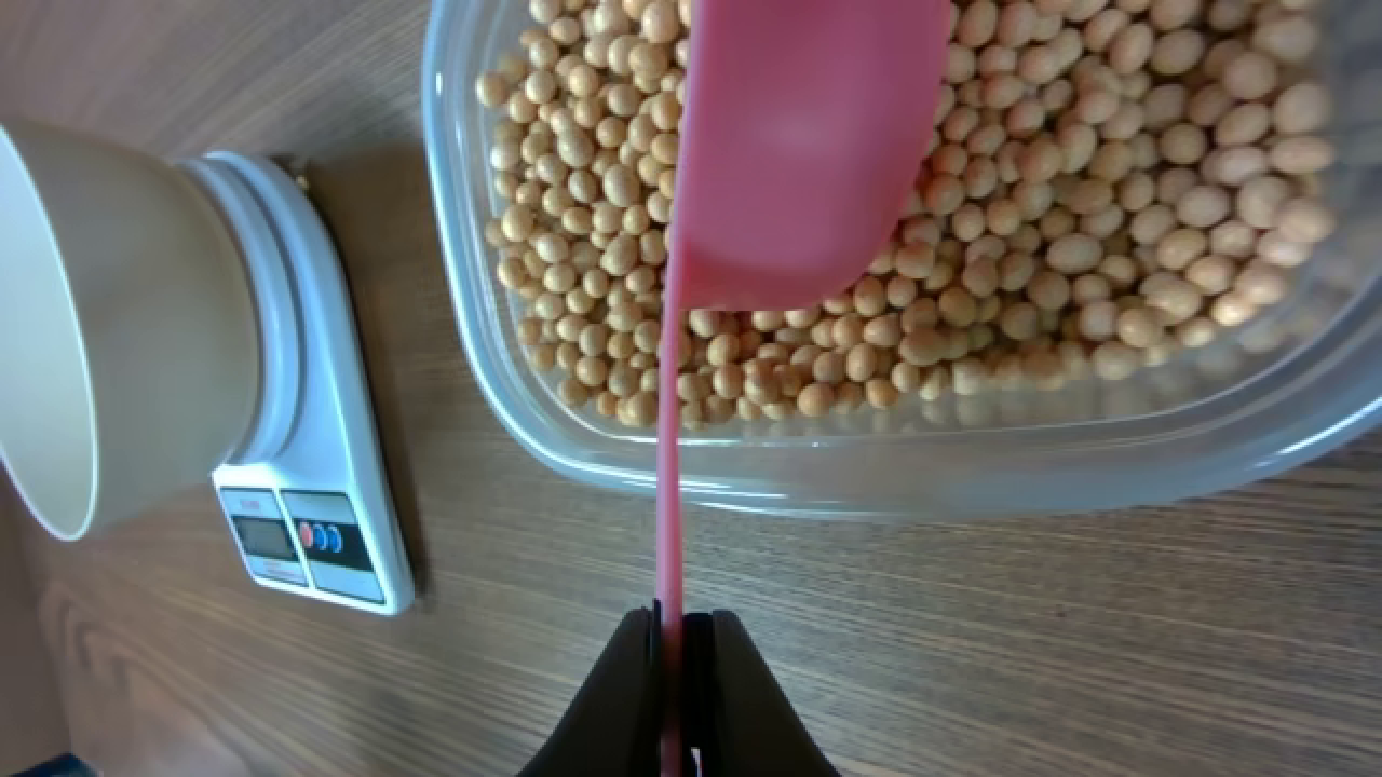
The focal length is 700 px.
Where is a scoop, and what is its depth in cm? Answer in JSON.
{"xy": [813, 76], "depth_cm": 9.8}
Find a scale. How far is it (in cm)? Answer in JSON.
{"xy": [299, 482], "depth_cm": 32.6}
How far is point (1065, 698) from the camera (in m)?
0.16
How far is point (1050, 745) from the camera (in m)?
0.17
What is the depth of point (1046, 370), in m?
0.11
